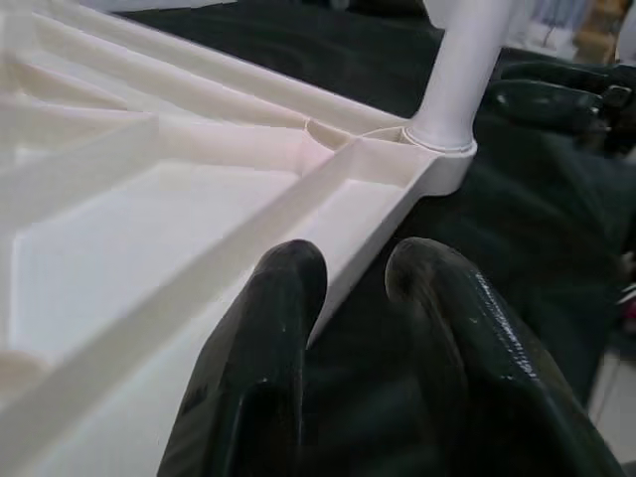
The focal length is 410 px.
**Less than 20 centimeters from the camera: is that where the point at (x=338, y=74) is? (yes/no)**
No.

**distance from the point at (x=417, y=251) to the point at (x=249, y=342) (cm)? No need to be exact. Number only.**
4

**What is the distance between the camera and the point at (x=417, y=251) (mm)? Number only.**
89

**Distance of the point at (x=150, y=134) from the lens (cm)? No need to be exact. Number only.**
24

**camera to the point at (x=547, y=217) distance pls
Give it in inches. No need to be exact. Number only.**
12

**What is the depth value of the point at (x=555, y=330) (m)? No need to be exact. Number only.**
0.22

